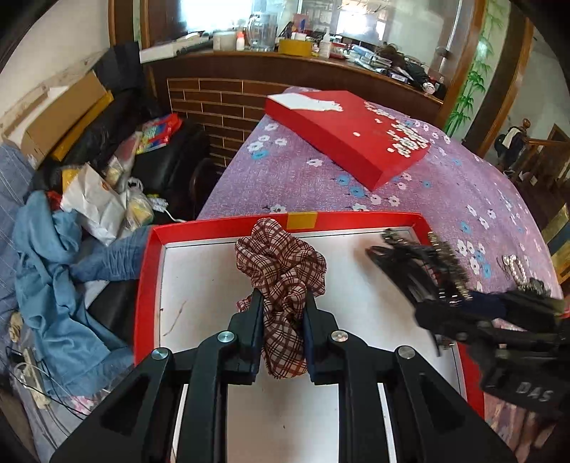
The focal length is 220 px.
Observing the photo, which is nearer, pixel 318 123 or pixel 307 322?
pixel 307 322

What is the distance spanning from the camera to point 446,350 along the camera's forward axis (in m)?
0.143

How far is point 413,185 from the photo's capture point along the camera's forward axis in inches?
11.37

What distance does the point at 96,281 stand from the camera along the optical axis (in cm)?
45.2

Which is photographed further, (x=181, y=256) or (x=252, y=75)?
(x=252, y=75)

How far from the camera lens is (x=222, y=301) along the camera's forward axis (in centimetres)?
15.5

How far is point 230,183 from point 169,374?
0.708 feet

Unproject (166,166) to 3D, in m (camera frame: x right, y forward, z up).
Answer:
(-0.403, 0.650, 0.249)

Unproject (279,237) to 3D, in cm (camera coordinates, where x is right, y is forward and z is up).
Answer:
(-0.2, 13.3, 0.1)

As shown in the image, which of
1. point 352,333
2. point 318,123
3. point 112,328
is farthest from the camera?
point 112,328

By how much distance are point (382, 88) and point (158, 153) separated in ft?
2.577

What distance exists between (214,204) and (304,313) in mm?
165

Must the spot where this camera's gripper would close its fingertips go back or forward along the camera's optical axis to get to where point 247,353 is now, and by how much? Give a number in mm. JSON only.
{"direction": "back", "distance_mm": 57}

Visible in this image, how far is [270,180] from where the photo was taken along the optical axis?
0.246 m

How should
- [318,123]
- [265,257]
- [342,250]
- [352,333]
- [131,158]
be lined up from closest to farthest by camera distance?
[265,257] < [352,333] < [342,250] < [318,123] < [131,158]

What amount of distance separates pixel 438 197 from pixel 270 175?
0.876 ft

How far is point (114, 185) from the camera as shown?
0.568 m

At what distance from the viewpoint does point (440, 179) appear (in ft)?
1.048

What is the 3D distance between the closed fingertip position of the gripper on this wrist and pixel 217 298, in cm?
5.6

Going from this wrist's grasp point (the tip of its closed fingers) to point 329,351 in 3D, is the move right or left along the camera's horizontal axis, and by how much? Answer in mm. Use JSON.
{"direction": "right", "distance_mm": 18}

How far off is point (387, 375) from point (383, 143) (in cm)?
30.6

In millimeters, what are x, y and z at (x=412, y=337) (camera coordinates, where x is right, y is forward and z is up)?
(111, 151, -85)

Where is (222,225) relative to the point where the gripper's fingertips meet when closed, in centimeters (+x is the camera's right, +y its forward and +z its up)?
(-4.8, 3.8, 4.5)

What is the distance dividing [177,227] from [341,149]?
21.9 cm

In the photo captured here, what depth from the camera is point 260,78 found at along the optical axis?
0.581m

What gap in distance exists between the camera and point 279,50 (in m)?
0.493

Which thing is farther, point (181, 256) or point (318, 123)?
point (318, 123)
